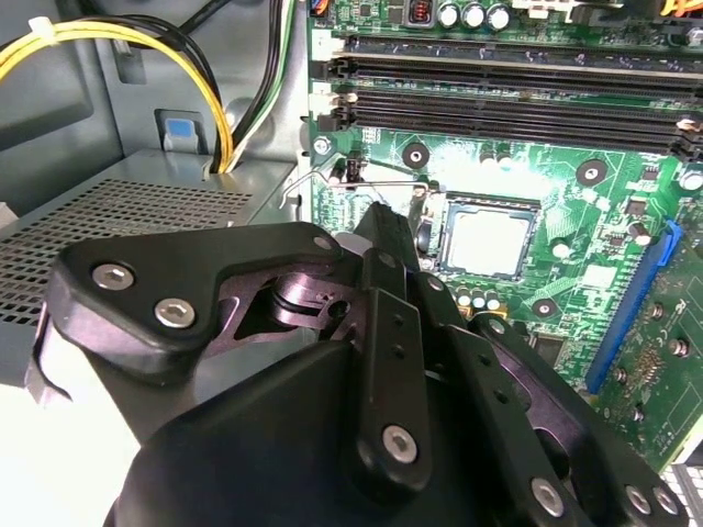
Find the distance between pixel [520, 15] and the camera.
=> Depth: 16 centimetres.
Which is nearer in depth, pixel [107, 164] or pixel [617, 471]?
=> That's pixel [617, 471].
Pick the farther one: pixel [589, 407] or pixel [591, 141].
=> Probably pixel [591, 141].
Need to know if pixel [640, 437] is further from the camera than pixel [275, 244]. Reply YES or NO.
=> YES
